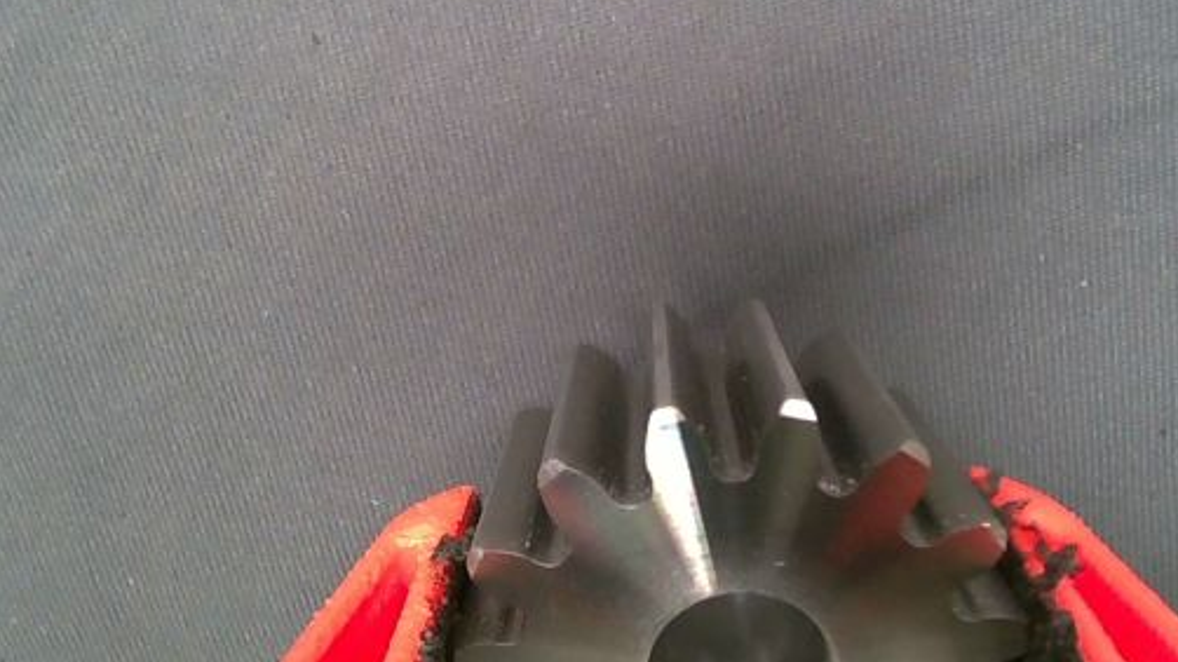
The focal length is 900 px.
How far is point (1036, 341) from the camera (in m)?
0.126
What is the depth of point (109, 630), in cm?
12.7
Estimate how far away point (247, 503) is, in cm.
12.5
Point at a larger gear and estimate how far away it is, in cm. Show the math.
Pixel: (740, 595)
Edges: (472, 577), (996, 577)
Apparent size = 996 - 472 = 524 px
Real size ≈ 4.4 cm
Distance from the camera = focal length * real size / apparent size = 900 * 4.4 / 524 = 7.6 cm
